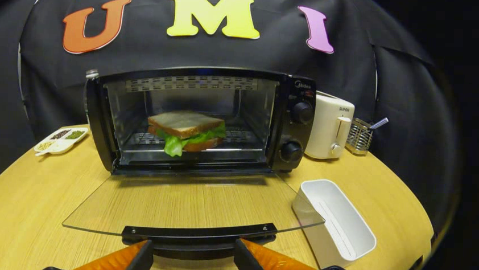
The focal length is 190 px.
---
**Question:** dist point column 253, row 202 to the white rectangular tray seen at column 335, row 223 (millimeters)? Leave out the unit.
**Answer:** 135

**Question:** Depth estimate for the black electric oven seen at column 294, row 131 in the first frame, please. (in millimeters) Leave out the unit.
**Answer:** 273

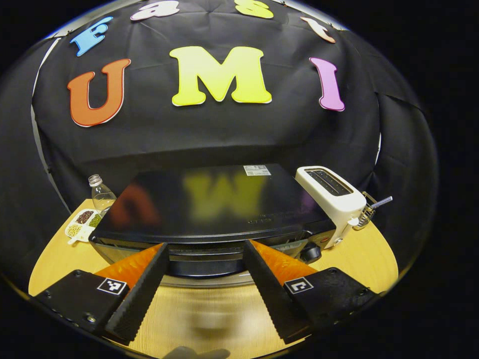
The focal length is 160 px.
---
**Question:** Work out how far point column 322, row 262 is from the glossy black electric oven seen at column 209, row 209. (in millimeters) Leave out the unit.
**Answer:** 320

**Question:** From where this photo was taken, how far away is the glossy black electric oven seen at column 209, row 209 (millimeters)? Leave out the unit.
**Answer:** 190

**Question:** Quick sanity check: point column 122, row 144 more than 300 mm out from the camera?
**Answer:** yes

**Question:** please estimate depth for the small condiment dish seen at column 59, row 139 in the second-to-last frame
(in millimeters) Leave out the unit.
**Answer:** 318

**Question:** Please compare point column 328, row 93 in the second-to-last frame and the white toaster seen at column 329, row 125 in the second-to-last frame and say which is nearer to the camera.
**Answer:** white toaster seen at column 329, row 125 in the second-to-last frame

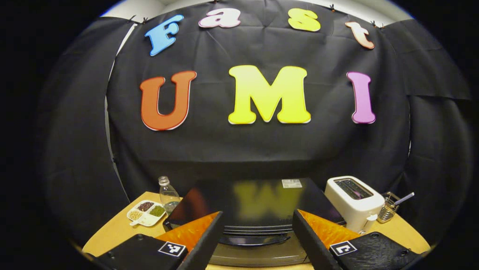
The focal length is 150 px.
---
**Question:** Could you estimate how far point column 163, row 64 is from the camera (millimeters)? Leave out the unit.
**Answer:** 608

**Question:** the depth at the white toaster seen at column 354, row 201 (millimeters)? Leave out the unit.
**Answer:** 241

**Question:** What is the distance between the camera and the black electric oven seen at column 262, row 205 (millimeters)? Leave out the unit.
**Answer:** 249

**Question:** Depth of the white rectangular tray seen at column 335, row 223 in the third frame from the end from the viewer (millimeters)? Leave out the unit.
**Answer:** 208

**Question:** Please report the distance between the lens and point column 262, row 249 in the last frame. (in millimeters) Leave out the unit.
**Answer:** 176

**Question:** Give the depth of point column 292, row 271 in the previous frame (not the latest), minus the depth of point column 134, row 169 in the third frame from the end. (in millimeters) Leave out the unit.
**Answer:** -160

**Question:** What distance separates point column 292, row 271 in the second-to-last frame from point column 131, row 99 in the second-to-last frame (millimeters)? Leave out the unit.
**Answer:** 603

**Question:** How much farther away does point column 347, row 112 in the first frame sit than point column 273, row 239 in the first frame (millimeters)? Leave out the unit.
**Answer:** 207

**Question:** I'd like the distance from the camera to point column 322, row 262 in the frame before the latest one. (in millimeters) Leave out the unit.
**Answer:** 293

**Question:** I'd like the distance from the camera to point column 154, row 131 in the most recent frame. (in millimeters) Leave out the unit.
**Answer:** 618

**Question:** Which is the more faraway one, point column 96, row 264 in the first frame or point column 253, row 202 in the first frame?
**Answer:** point column 253, row 202 in the first frame

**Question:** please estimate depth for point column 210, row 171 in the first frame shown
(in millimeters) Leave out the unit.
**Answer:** 277

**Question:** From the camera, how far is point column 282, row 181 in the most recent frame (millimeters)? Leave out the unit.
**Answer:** 341

